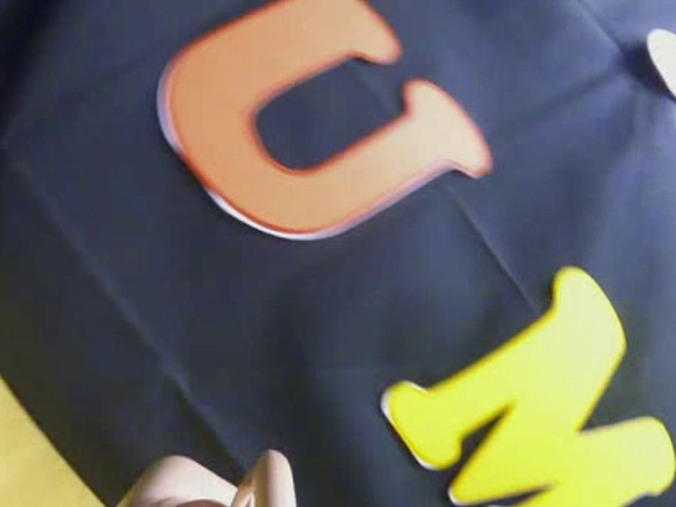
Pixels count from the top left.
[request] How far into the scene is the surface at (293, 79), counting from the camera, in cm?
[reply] The surface at (293, 79) is at a depth of 48 cm.
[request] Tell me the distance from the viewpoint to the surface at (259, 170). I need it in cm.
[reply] The distance between the lens and the surface at (259, 170) is 47 cm.
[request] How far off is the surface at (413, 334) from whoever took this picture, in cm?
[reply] The z-distance from the camera to the surface at (413, 334) is 49 cm.
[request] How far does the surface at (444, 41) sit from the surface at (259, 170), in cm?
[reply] The distance of the surface at (259, 170) from the surface at (444, 41) is about 25 cm.
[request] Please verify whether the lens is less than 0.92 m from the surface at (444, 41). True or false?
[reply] true
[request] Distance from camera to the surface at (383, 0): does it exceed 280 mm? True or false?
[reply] true
